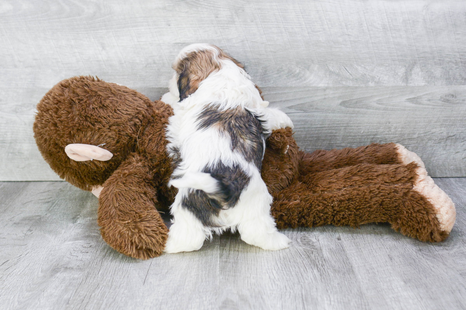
[request] From the white and brown puppy near 219,152, how far is the brown stuffed animal near 282,170? Roughly is fine.
[reply] 6 in
[request] What would the brown stuffed animal measure tip to tip? Roughly is fine.
[reply] 25 in
[request] Grasp planning: width of the brown stuffed animal? Roughly is fine.
[reply] 10 in
[request] I'm trying to figure out if the white and brown puppy near 219,152 or the brown stuffed animal is closer to the camera. Which?
[reply] The white and brown puppy
